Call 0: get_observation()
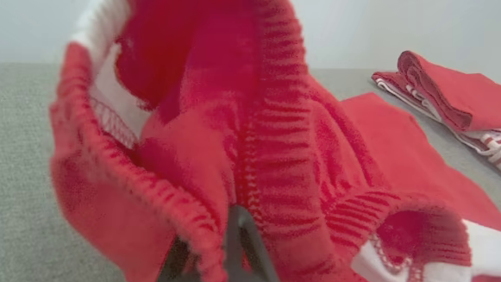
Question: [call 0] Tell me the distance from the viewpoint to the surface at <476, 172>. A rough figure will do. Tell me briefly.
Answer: Roughly 351 millimeters from the viewpoint.

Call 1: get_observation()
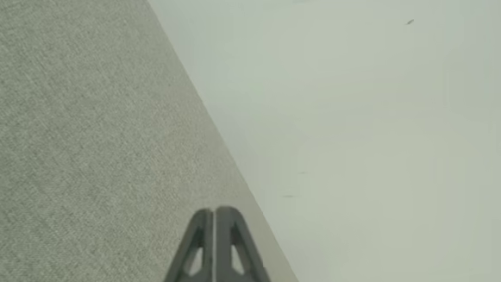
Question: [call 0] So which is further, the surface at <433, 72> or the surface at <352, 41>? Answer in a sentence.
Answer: The surface at <352, 41> is farther.

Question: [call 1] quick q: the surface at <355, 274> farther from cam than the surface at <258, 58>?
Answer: Yep.

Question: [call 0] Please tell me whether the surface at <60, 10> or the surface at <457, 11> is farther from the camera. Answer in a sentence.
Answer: The surface at <457, 11> sits farther back.

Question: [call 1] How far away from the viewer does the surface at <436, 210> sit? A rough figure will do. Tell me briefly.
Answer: Roughly 702 millimeters from the viewpoint.

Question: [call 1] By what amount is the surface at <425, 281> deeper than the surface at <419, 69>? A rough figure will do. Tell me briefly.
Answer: 126 millimeters more distance.

